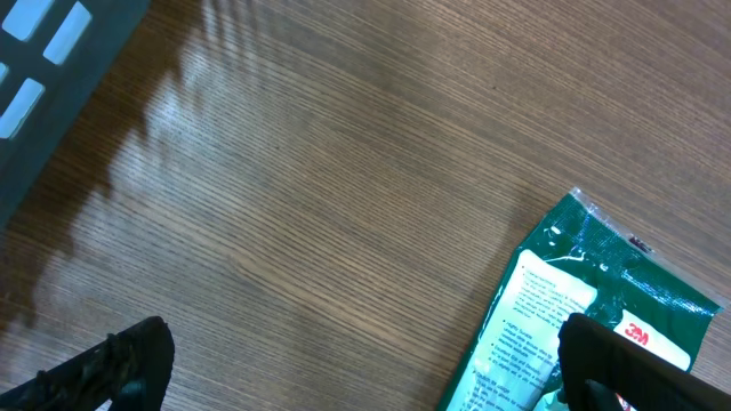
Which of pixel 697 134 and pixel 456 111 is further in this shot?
pixel 697 134

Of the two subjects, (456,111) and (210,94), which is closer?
(210,94)

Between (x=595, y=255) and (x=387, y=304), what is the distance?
135 millimetres

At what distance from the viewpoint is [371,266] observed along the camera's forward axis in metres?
0.217

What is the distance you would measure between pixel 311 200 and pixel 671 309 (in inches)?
9.31

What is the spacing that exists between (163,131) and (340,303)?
138 mm

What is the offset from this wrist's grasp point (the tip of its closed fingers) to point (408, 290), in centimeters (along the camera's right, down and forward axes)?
(2.5, 1.6, 12.4)

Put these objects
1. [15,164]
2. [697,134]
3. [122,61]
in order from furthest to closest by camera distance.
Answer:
[697,134]
[122,61]
[15,164]

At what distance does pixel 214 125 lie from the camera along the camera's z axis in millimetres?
209

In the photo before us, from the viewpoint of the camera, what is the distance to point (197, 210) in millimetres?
204

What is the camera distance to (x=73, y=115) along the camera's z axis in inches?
7.71

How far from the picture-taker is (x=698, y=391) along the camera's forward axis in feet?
0.206

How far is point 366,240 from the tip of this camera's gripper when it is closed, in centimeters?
12.3

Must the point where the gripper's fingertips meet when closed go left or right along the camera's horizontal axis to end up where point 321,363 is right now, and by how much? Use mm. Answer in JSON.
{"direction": "left", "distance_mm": 25}

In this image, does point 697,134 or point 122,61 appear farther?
point 697,134

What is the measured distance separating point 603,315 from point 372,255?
0.146 m

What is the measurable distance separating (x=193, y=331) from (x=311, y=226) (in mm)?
85

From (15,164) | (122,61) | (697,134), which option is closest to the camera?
(15,164)

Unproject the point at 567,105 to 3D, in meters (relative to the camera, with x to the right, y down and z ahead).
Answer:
(0.131, -0.066, 0.242)

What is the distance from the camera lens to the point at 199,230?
20.4 cm

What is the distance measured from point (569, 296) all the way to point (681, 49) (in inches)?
7.66

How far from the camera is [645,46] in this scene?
0.254 m

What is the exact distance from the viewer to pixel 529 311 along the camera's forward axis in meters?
0.221

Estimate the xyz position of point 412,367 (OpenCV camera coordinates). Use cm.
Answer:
(2.7, 9.4, 21.7)

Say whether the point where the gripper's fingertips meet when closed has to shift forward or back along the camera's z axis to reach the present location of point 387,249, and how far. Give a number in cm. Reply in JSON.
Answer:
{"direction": "forward", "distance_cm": 12.4}

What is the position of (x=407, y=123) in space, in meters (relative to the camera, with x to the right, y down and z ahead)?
(0.024, -0.050, 0.225)

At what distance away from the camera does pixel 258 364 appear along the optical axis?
0.204 metres
